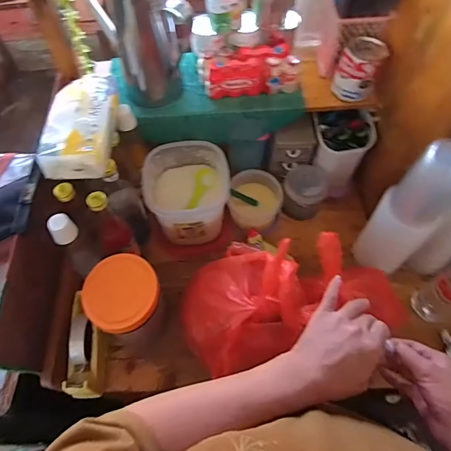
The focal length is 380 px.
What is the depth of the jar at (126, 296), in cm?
69.0
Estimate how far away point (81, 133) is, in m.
0.607
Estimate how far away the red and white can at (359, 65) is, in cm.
73.7
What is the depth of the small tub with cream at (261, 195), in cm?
83.8
